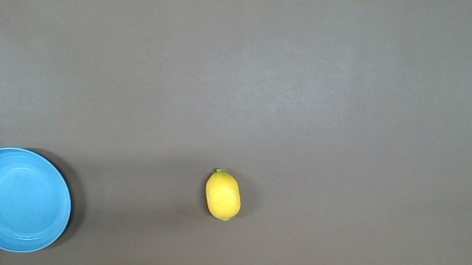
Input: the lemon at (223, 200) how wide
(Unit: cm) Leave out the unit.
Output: 5.6
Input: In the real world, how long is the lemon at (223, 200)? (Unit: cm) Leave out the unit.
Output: 9.0
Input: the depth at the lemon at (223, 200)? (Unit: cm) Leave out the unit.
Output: 55.3
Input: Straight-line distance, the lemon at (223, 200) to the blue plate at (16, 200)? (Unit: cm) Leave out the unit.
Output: 39.7
